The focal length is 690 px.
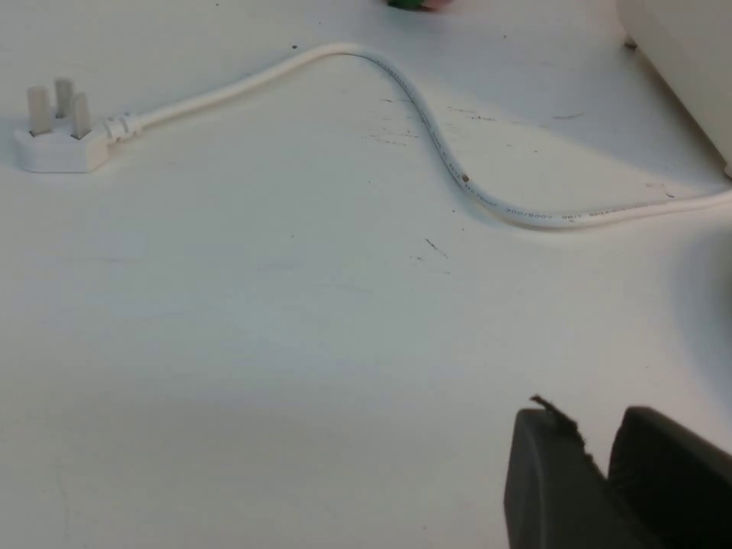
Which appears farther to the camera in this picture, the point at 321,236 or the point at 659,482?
the point at 321,236

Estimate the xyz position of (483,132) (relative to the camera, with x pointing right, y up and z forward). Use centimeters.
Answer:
(6.8, 8.3, 40.7)

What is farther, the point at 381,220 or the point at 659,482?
the point at 381,220

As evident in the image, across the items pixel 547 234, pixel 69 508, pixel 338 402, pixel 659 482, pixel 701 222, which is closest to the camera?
pixel 659 482

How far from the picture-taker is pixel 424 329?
0.28m

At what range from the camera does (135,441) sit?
0.22 meters

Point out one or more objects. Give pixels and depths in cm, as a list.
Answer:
- three-pin plug (57, 133): 29.7 cm

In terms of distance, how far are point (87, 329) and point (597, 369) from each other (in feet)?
0.66

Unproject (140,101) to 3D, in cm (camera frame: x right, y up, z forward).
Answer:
(-11.7, 9.0, 35.4)

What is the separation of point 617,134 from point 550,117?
0.04 metres

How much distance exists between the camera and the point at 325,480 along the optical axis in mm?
224

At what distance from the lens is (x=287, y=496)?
0.22m

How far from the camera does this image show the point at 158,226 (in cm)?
29.0

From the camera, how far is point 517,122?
1.391ft

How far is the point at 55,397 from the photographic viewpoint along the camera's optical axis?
222 millimetres

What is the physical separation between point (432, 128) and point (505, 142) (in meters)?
0.04

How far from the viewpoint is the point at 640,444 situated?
0.10 meters

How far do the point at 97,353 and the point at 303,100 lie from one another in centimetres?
20.5
